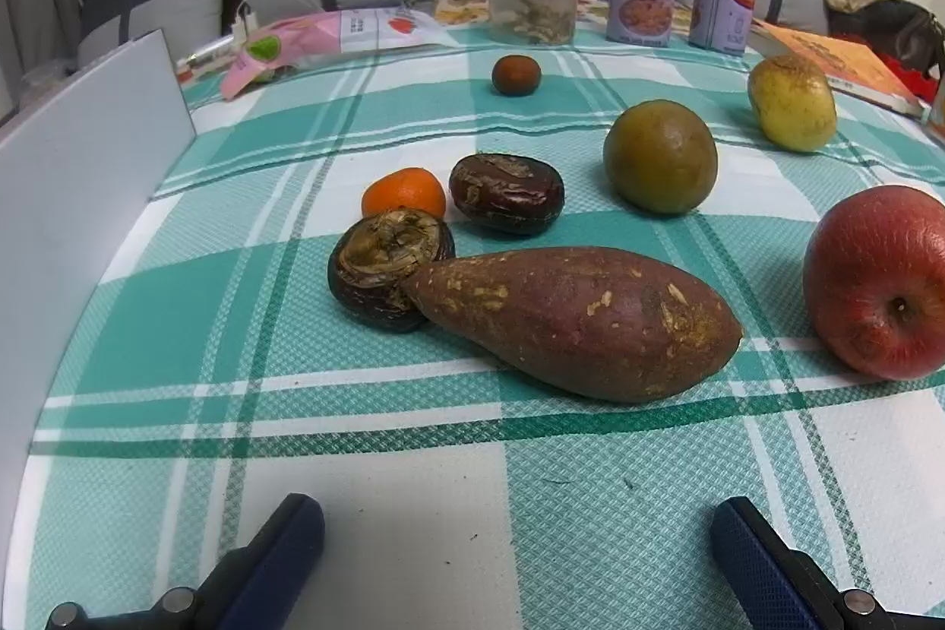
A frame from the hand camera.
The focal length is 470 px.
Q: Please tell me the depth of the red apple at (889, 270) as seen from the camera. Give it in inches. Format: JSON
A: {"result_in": 4.1}
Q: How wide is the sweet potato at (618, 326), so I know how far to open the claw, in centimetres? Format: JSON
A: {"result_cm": 3.6}
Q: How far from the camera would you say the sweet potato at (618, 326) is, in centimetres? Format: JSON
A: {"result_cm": 10.6}
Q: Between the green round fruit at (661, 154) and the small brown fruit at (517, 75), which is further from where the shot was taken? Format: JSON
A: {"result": "small brown fruit"}
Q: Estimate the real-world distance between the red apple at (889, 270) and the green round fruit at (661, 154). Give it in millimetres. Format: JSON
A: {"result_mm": 94}
